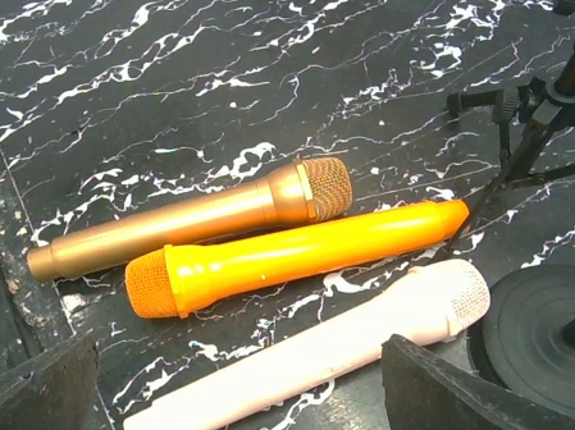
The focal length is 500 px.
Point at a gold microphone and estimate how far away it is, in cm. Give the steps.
Position in the image: (305, 192)
Edges: (27, 254), (350, 181)
Size in pixels = √((350 - 27)² + (254 - 181)²) = 331 px
Physical size ≈ 23.3 cm
Distance = focal length × physical size / size in pixels = 500 × 23.3 / 331 = 35.2 cm
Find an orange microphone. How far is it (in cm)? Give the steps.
Position in the image: (173, 282)
Edges: (127, 290), (451, 235)
Size in pixels = √((451 - 127)² + (290 - 235)²) = 329 px
Physical size ≈ 21.9 cm
Distance = focal length × physical size / size in pixels = 500 × 21.9 / 329 = 33.3 cm
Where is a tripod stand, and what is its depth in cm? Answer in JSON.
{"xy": [555, 106], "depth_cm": 27.9}
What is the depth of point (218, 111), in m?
0.431
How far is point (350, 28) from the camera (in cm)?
45.9
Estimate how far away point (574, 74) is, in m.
0.266
